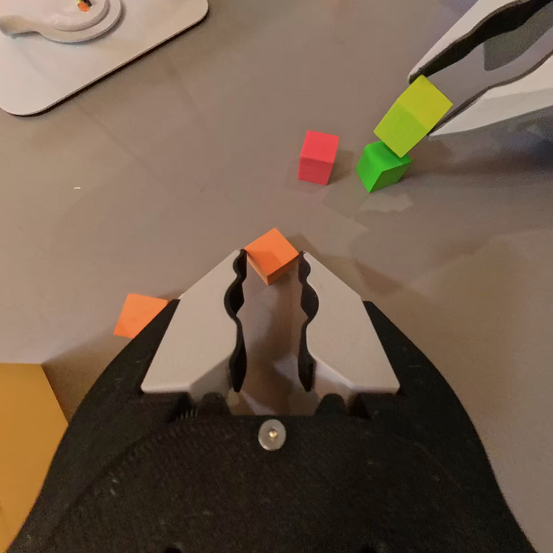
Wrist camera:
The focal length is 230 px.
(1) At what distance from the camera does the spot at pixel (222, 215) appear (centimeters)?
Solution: 18.4 centimeters
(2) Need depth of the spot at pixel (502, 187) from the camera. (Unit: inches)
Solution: 7.6 inches
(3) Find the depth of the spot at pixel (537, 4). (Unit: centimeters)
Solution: 11.0 centimeters
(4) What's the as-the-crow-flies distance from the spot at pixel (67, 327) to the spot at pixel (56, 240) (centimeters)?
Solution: 6.9 centimeters
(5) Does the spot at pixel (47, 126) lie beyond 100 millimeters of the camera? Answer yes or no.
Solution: yes
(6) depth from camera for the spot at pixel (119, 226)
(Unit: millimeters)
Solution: 181 millimeters
